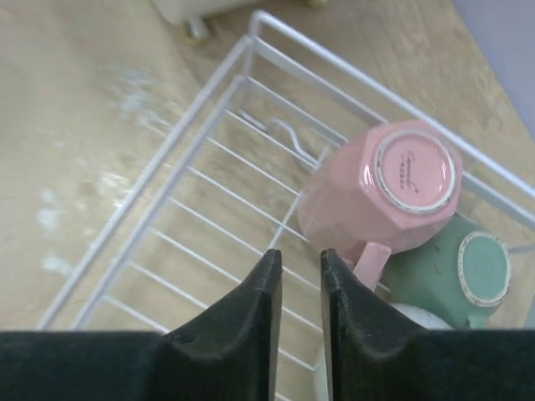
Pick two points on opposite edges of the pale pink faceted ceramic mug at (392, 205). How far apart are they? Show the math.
Actual size ≈ 7.1 cm
Edges: (338, 151), (427, 240)
Size in the image = sqrt((427 - 338)^2 + (240 - 151)^2) = 126 px
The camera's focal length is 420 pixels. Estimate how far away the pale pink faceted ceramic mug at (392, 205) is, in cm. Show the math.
Distance from the camera = focal length * actual size / size in the image = 420 * 7.1 / 126 = 23.7 cm
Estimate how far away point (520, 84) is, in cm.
43.1
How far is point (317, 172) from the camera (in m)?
0.284
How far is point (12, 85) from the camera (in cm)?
33.6
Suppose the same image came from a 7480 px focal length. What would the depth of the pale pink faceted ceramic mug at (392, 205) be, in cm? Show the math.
Distance from the camera = focal length * actual size / size in the image = 7480 * 7.1 / 126 = 421.5 cm
